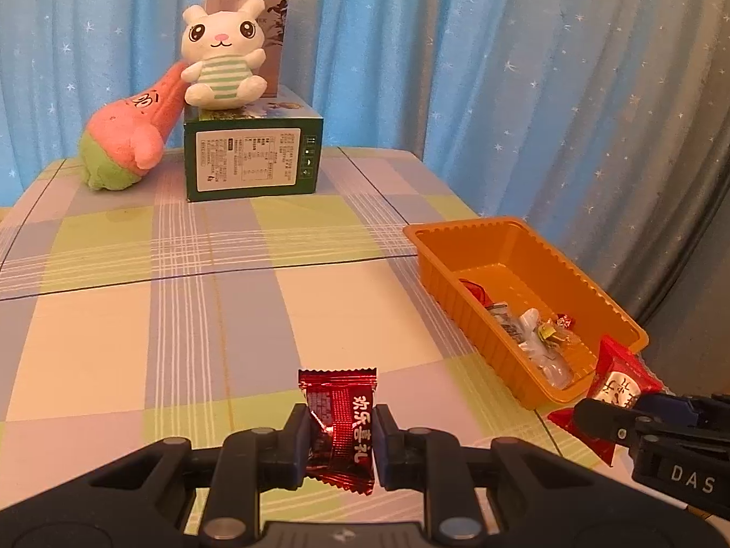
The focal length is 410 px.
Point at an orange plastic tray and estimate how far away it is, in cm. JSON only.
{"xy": [502, 255], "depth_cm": 55.5}
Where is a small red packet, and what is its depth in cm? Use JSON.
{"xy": [340, 398], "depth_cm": 15.7}
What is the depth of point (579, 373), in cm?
41.9
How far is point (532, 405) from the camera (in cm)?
36.0
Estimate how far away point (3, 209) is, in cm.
80.6
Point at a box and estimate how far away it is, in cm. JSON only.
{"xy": [262, 148], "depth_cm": 54.3}
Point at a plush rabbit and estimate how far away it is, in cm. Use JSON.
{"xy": [223, 46], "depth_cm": 45.7}
